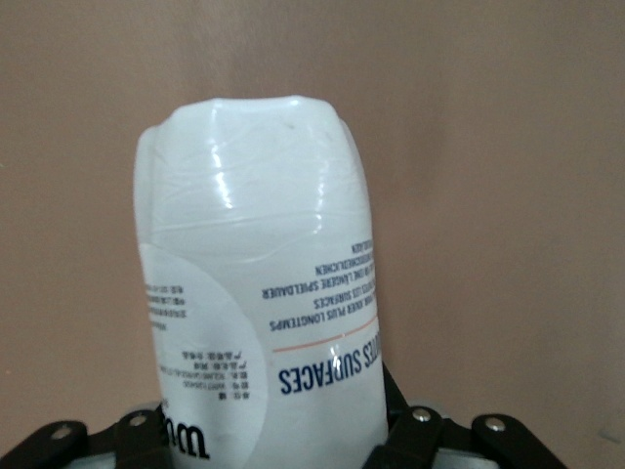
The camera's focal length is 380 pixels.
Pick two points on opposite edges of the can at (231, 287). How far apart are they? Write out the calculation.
Actual span ≈ 6.5 cm
Opposite edges: (147, 294), (375, 277)
Span in the image = √((375 - 147)² + (294 - 277)²) = 229 px
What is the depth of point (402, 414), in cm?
11.2
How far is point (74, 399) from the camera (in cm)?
25.5
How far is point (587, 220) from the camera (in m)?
0.25
